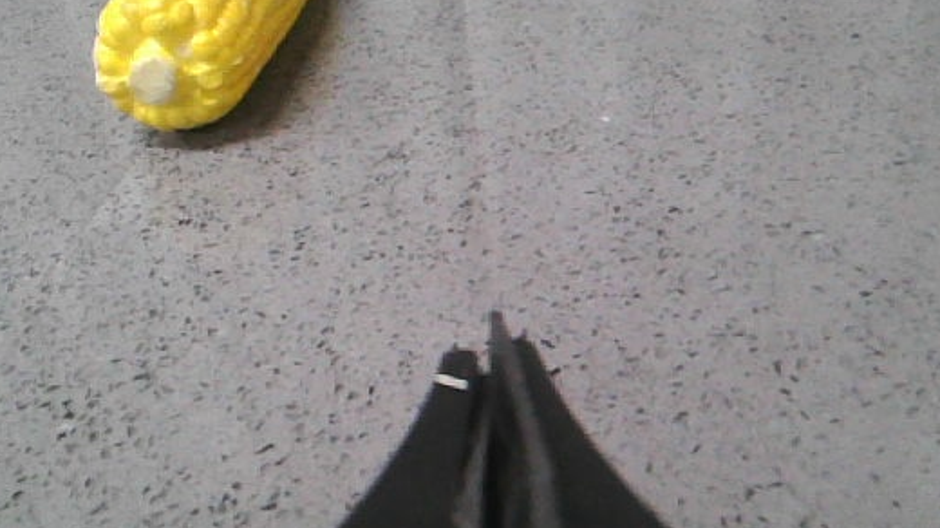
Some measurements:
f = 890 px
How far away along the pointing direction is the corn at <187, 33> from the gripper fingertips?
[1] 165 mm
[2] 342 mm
1
